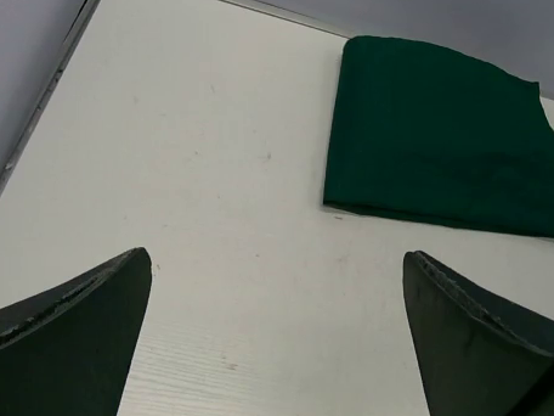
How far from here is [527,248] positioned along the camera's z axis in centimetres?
66.4

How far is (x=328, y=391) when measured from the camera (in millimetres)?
512

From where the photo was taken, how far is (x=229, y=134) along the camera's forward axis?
2.127ft

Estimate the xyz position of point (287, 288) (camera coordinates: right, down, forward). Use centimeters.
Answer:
(1.2, 9.3, 55.5)

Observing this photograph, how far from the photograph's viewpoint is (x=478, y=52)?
0.856 metres

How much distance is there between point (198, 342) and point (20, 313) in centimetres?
43.1

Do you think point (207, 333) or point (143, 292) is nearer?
point (143, 292)

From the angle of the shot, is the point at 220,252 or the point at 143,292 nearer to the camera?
the point at 143,292

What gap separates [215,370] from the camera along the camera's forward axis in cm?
49.6

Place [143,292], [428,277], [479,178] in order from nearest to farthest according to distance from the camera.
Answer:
[428,277] → [143,292] → [479,178]

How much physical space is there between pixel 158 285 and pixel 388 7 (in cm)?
60.1

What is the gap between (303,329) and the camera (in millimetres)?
537

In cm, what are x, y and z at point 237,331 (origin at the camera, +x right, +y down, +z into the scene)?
(-4.2, 13.3, 52.0)

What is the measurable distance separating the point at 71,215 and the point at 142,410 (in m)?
0.227

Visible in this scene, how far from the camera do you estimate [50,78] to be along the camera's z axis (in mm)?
647

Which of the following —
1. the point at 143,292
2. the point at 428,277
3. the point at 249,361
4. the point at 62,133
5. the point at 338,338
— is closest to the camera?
the point at 428,277

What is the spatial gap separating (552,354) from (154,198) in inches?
21.37

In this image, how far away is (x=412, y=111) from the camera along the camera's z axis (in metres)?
0.696

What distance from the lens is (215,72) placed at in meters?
0.699

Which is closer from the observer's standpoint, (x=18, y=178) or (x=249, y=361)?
(x=249, y=361)

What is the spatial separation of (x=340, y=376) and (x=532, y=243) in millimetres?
358

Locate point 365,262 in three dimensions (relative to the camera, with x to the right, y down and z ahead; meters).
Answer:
(0.110, 0.067, 0.594)

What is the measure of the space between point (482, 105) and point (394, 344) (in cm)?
41.2
